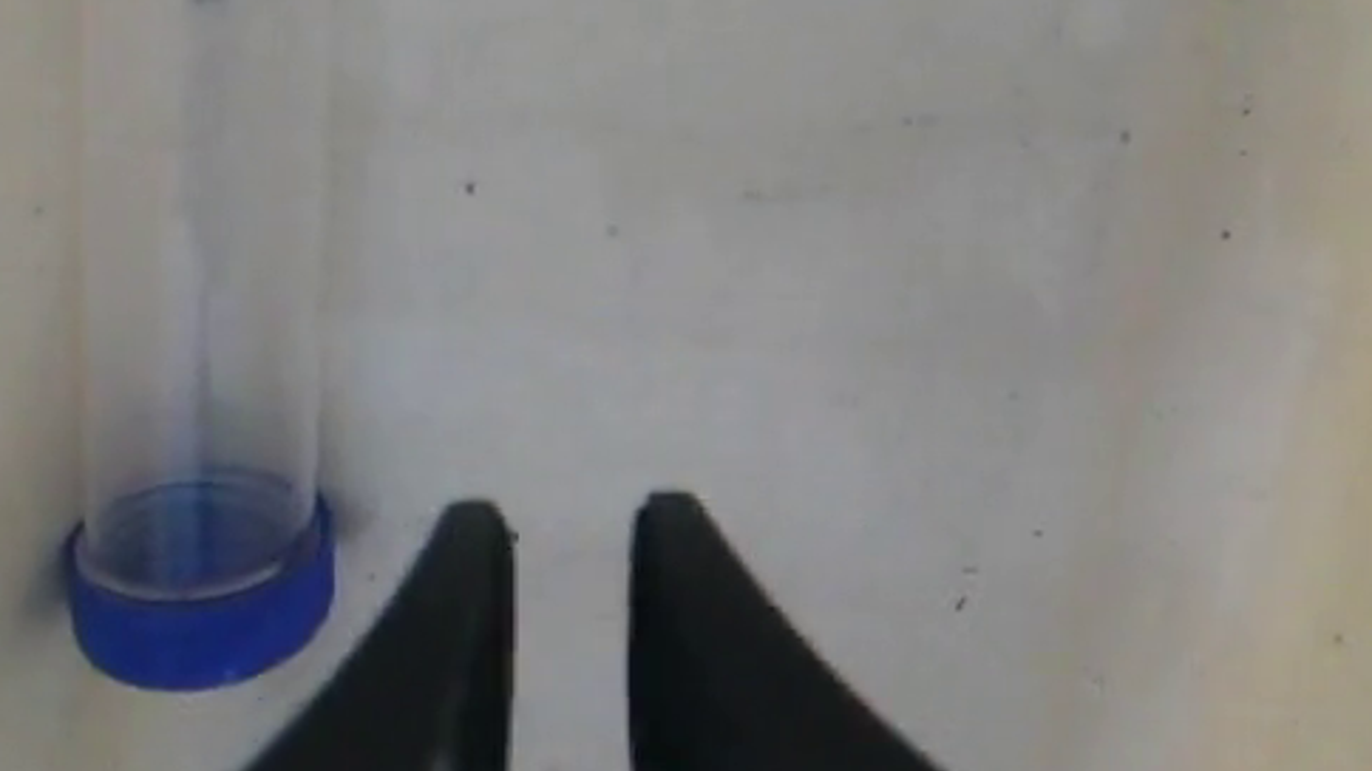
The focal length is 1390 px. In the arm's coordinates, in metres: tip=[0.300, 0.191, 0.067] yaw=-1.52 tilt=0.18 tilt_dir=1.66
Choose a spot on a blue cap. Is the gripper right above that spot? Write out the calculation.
Blue cap: pixel (143, 642)
Going straight down, the gripper lands at: (653, 297)
Error right in the picture ≈ -0.059 m
Error up in the picture ≈ -0.040 m
Picture right, in the arm's axes = (cos(yaw), sin(yaw)) = (cos(-1.52), sin(-1.52)) = (0.051, -0.999)
Picture up, in the arm's axes = (-sin(yaw), cos(yaw)) = (0.999, 0.051)
Move = error right × picture right + error up × picture up = -0.059 × (0.051, -0.999) + (-0.040) × (0.999, 0.051) = (-0.043, 0.057) m
Target = tip + move = (0.300, 0.191) + (-0.043, 0.057) = (0.257, 0.248) m
Length of the move = √((-0.043)² + 0.057²) = 0.071 m
Lined up (within 0.02 m)? 0.071 ≥ 0.02, so no
